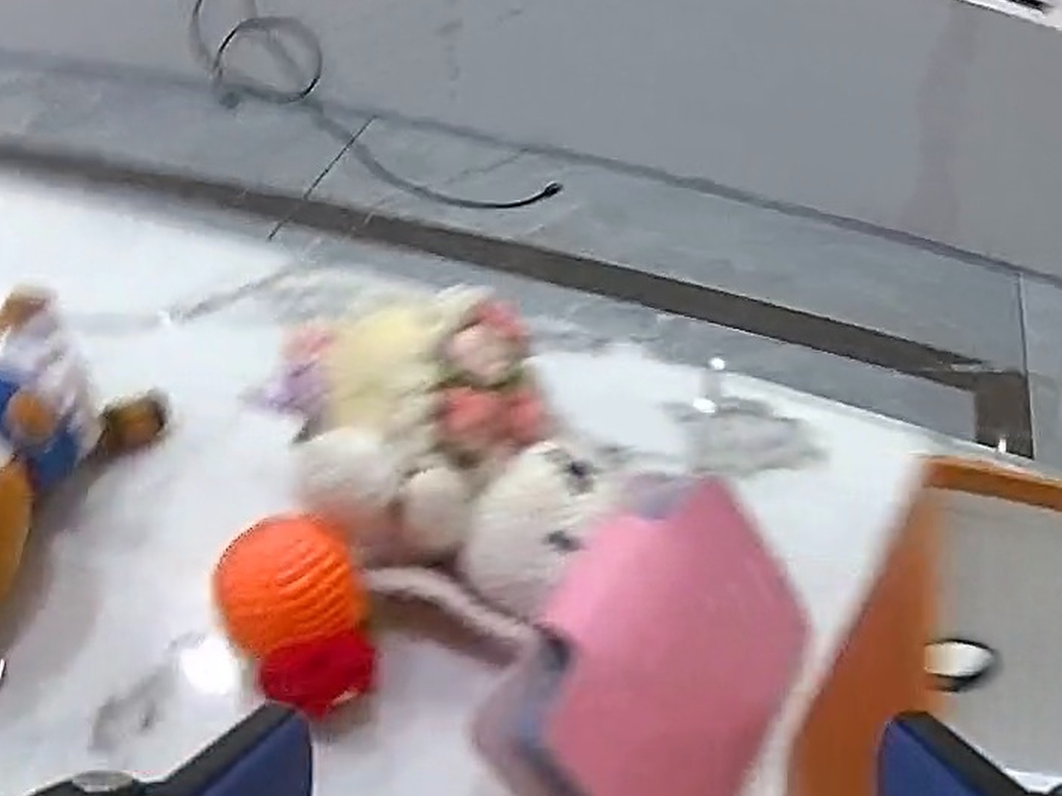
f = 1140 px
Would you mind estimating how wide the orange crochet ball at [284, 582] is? 3.9 cm or so.
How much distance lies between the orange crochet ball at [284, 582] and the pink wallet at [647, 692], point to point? It comes to 9.7 cm.
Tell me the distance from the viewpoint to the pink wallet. Estimated at 27.1 cm.
